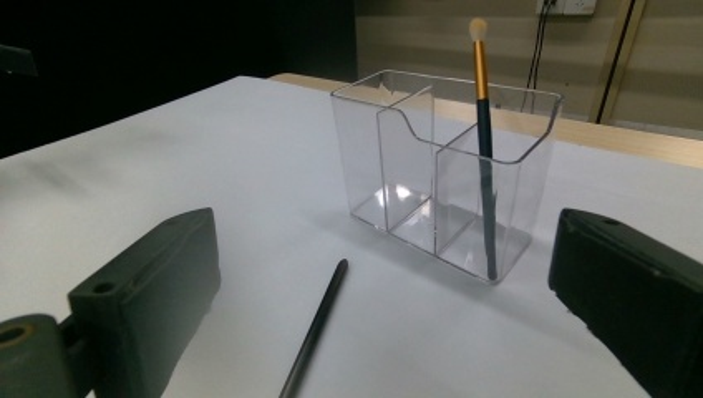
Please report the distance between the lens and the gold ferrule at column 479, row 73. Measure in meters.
Approximately 0.214 m

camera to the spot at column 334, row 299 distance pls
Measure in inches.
Approximately 8.7 in

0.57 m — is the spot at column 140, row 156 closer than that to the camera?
Yep

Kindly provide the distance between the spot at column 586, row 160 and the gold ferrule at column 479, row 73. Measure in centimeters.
Approximately 17.2 cm

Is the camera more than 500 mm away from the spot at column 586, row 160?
Nope

